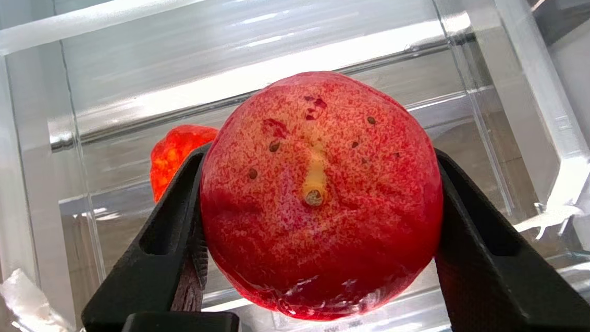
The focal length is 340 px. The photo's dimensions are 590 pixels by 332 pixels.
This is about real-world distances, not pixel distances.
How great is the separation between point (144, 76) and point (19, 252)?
0.19 metres

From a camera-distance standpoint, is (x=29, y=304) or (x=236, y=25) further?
(x=236, y=25)

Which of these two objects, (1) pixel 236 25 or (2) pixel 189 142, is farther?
(1) pixel 236 25

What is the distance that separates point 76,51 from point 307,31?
230mm

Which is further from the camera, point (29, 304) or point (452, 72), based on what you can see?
point (452, 72)

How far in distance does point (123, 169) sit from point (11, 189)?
0.12 m

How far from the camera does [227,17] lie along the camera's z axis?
339 millimetres

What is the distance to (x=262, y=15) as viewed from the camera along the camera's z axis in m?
0.34

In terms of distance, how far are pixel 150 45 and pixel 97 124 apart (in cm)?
11.0

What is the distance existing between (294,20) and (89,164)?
275 millimetres

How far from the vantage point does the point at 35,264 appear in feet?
0.84

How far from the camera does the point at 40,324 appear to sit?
0.25 meters

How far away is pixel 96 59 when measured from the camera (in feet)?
1.07

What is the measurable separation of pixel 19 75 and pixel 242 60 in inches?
7.96

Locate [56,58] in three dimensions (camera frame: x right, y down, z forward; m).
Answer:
(-0.231, -0.104, 0.319)

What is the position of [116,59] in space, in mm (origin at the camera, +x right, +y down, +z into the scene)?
(-176, -106, 328)

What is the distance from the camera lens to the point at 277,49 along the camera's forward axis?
0.35 metres

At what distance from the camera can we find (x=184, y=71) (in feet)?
1.11

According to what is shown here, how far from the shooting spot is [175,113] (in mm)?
384

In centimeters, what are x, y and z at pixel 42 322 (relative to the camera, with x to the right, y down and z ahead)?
(-19.1, 11.9, 25.1)

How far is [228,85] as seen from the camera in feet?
1.20
